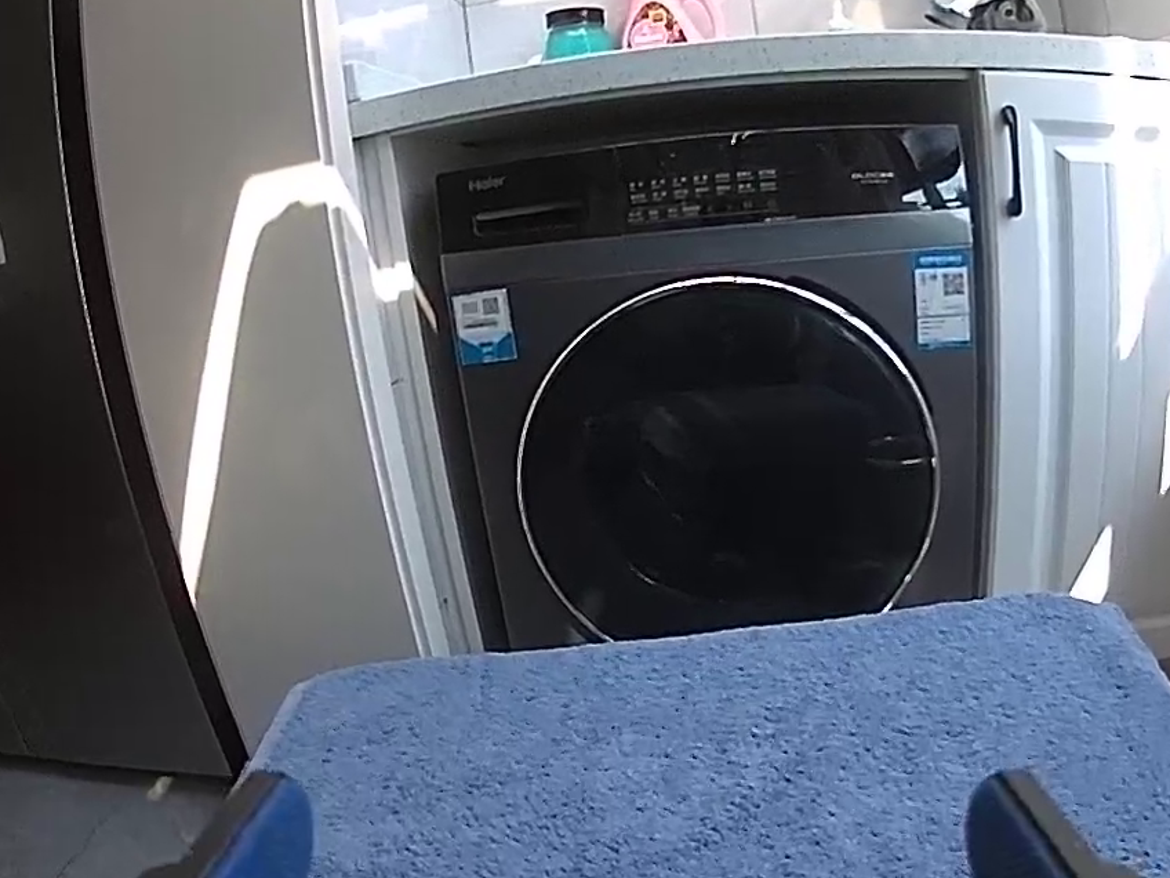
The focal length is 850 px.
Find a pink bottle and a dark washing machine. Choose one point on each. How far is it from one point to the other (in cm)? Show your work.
Pink bottle: pixel (664, 7), depth ≈ 122.3 cm
Dark washing machine: pixel (718, 349), depth ≈ 88.7 cm
Difference in the image plane ≈ 68.6 cm
Depth difference = 122.3 - 88.7 = 33.6 cm
Distance = sqrt(difference in the image plane^2 + depth difference^2) = sqrt(68.6^2 + 33.6^2) = 76.4 cm
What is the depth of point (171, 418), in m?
0.91
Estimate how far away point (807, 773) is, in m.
0.44
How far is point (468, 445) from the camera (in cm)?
100.5
